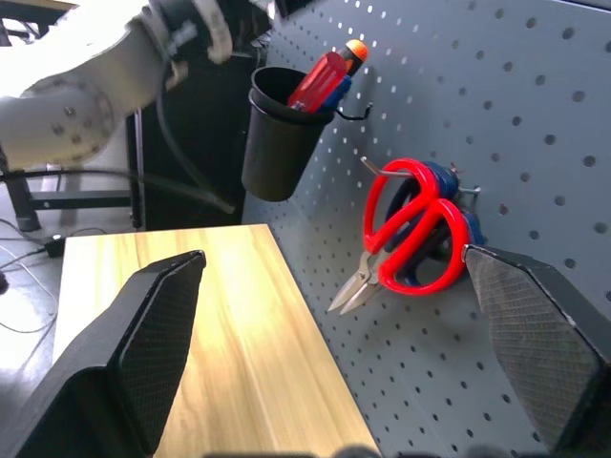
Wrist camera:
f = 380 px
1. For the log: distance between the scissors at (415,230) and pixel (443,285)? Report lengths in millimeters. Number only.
38
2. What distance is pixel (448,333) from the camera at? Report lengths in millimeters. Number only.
275
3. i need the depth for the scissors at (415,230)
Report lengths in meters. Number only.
0.24
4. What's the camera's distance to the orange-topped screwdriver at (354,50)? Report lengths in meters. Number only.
0.31
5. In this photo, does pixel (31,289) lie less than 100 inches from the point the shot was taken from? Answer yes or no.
yes
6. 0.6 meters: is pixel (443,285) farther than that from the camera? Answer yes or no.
no
